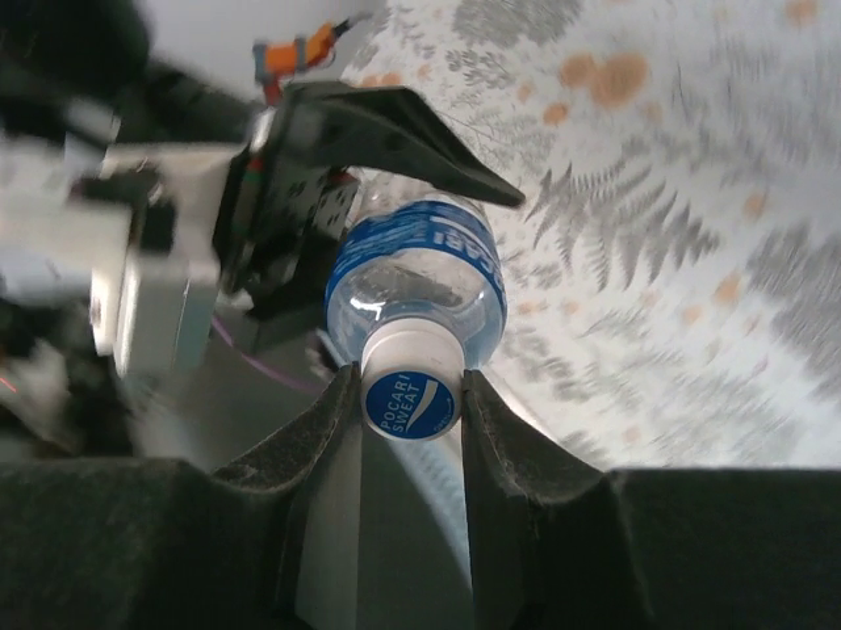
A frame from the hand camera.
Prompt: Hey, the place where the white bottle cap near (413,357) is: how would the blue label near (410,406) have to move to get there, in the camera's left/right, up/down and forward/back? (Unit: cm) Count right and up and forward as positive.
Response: 0.1, 1.3, -0.3

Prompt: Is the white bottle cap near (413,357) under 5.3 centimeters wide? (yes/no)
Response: Yes

